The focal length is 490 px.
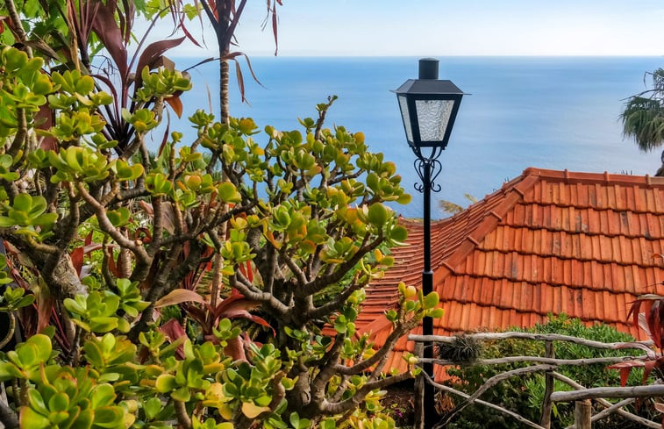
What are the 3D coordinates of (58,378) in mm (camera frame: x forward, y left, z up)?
(636, 354, -212)

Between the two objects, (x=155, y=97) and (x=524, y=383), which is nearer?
(x=155, y=97)

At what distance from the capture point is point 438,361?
2.67m

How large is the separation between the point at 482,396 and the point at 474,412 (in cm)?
12

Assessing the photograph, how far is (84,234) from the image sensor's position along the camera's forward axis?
4965mm

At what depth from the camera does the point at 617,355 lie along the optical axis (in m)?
2.95

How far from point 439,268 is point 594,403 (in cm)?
157

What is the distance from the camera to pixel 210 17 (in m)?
2.98

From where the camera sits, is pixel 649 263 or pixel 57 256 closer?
pixel 57 256

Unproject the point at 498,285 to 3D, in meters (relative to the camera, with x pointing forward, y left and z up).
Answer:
(4.06, -1.38, -0.59)

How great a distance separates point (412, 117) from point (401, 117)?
0.27 metres

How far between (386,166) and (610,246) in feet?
11.7

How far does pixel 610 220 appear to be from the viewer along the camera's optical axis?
14.1 ft

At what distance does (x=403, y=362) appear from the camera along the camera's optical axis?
11.5 feet

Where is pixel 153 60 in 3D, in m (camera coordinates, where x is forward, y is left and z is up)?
(2.06, 0.75, 0.65)

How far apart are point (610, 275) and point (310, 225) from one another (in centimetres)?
375

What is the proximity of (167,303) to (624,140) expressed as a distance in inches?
703

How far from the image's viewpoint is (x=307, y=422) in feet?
3.92

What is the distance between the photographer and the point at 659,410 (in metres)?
1.68

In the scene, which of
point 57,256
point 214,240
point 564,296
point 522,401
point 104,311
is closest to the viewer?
point 104,311

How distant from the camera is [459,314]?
154 inches

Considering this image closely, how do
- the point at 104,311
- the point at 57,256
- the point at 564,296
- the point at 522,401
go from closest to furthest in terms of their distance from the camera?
the point at 104,311, the point at 57,256, the point at 522,401, the point at 564,296

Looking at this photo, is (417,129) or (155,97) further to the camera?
(417,129)
